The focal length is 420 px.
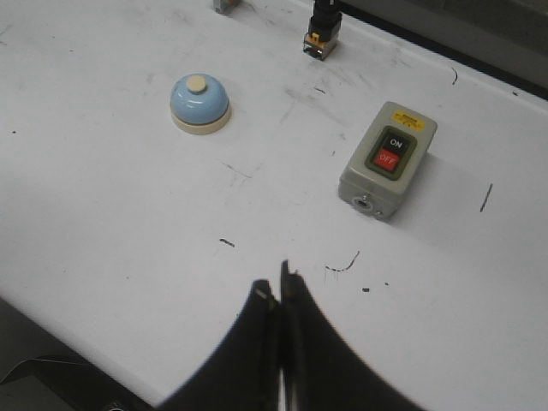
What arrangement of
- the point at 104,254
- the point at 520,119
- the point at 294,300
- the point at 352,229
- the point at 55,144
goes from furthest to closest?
the point at 520,119 → the point at 55,144 → the point at 352,229 → the point at 104,254 → the point at 294,300

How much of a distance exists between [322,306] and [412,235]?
0.11 metres

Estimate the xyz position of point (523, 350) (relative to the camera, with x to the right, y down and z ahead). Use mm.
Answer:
(209, 128, 352)

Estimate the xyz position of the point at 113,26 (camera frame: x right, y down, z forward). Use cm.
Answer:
(-18.8, -20.2, 50.7)

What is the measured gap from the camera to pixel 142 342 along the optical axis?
1.104 feet

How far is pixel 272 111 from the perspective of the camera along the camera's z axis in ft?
1.51

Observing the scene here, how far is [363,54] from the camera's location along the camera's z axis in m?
0.51

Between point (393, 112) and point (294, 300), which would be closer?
point (294, 300)

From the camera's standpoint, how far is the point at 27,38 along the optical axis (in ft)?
1.60

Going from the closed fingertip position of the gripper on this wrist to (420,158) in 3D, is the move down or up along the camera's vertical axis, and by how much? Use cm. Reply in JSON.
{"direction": "up", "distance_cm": 6.5}

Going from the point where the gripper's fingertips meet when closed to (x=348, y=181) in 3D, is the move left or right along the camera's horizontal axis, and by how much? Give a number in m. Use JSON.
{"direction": "right", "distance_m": 0.066}

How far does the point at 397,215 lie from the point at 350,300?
0.321 feet

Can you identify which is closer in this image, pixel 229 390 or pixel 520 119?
pixel 229 390

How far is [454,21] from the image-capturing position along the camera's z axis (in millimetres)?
482

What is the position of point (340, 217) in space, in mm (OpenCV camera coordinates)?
(66, 21, 401)

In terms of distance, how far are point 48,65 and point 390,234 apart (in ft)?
1.34

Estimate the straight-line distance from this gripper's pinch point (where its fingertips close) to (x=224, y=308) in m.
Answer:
0.25

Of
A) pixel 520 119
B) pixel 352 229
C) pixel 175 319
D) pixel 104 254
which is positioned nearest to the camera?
pixel 175 319

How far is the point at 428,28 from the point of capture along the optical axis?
506 mm

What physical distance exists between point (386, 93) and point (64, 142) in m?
0.35

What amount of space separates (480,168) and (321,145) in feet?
0.54

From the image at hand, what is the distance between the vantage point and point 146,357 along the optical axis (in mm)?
331

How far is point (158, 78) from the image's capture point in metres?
0.47

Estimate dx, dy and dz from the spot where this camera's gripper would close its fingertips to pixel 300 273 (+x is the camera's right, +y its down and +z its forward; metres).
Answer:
(0.022, 0.037, 0.257)

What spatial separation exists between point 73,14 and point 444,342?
0.54m

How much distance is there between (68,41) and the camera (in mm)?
490

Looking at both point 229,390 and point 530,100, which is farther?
point 530,100
